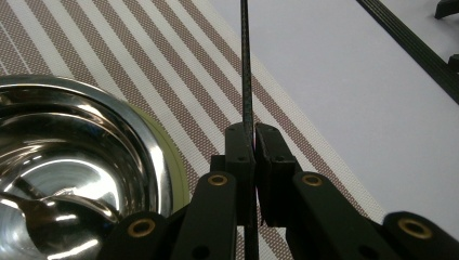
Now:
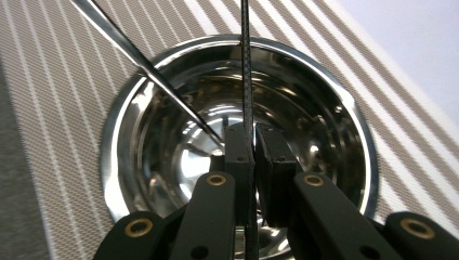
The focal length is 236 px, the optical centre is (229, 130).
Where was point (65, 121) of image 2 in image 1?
out of view
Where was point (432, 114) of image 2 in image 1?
[298, 123]
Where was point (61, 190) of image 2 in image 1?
out of view
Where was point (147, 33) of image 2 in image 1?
out of view
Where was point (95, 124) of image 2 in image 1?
out of view
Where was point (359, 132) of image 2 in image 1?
[155, 182]
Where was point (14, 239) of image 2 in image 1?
out of view
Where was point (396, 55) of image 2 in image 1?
[268, 61]
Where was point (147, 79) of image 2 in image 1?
out of view
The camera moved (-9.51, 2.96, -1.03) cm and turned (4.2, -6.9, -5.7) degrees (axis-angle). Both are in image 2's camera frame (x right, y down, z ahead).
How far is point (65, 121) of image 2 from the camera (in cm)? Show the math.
Same point in image 1: out of view, so can't triangulate
Depth by eye ≈ 16.3 cm
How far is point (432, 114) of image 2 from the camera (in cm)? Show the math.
Same point in image 1: (298, 123)
Lens distortion: small
With the camera's turn undone = (298, 123) rotated by (-4.2, 6.9, 5.7) degrees = (330, 149)
Shift in x = 330 - 432 = -102 px
Pixels from centre = 330 - 229 = 101 px
Depth = (focal length * move right - pixels from centre * move ahead) / shift = (236 * (-9.51) - 101 * (-1.03)) / (-102) = (-2244.36 - (-104.03)) / (-102) = -2140.33 / (-102) = 21.0 cm
